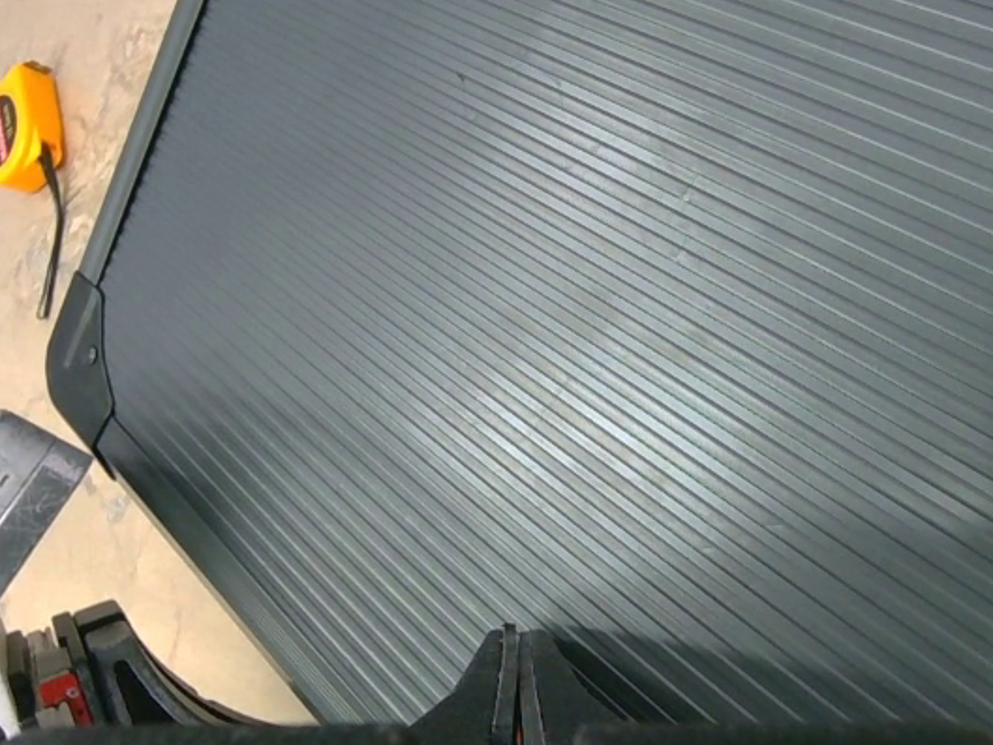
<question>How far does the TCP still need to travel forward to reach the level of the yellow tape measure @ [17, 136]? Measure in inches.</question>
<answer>13.6</answer>
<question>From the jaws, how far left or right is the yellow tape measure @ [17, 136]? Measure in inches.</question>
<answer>10.5 to the left</answer>
